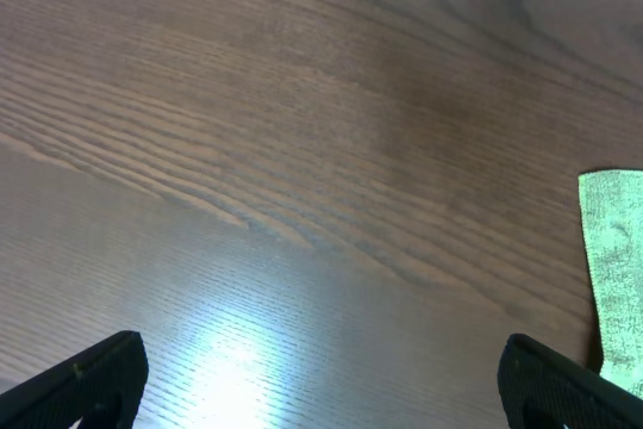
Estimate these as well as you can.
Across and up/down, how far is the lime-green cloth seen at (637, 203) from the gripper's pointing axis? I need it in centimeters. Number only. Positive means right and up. (25.7, -5.4)
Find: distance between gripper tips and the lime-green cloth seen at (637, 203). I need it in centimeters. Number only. 33.6
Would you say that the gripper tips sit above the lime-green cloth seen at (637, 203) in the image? no
